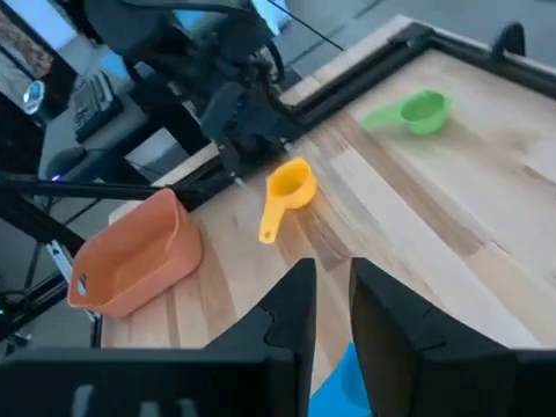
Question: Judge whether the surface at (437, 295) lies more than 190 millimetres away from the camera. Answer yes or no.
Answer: Yes.

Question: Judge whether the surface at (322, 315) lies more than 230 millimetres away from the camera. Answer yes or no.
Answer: Yes.

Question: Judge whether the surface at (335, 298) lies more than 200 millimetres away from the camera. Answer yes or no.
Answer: Yes.

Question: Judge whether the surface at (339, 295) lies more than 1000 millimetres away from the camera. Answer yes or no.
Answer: No.

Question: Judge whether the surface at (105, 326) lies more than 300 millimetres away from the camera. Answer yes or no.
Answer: Yes.

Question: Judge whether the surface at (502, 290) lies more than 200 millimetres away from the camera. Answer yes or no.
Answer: Yes.

